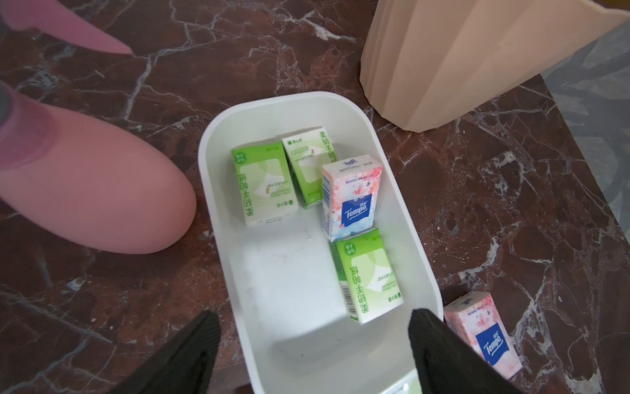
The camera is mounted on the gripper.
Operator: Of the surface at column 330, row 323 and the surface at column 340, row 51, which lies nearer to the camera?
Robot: The surface at column 330, row 323
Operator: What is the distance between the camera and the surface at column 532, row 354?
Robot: 27.3 cm
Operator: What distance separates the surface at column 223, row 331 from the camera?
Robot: 20.5 cm
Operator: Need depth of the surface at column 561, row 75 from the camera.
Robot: 45.9 cm
